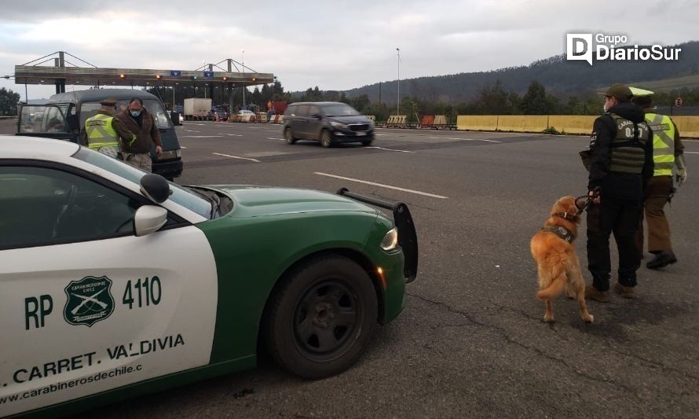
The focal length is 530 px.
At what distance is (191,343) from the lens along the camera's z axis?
107 inches

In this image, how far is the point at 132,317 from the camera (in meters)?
2.52

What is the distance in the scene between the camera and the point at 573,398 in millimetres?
2930

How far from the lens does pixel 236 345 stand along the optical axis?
2.84 meters

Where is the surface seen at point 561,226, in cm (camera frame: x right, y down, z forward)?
(160, 13, 401)

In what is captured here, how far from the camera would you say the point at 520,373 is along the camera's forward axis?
126 inches

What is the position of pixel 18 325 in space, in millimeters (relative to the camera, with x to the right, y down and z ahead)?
(-1405, 490, 2262)

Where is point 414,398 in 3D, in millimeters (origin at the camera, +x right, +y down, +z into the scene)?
(356, 1035, 2928)

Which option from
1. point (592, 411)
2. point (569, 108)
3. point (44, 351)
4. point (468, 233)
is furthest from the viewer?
point (569, 108)

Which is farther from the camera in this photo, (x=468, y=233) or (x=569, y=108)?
(x=569, y=108)

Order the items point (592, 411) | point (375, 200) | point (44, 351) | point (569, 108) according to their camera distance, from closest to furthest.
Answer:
point (44, 351), point (592, 411), point (375, 200), point (569, 108)

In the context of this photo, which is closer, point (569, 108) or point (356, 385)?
point (356, 385)

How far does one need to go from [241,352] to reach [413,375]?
40.7 inches

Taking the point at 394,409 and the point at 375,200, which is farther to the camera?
the point at 375,200

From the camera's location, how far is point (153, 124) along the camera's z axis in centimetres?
818

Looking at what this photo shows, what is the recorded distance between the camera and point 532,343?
3592 mm

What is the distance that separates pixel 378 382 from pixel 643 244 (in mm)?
3823

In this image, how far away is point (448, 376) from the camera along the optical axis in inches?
124

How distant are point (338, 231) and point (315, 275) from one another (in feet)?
0.96

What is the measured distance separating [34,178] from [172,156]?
8372 millimetres

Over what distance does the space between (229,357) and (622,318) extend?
2.95m

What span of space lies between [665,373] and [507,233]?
3.42 m

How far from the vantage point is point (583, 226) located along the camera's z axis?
696 cm
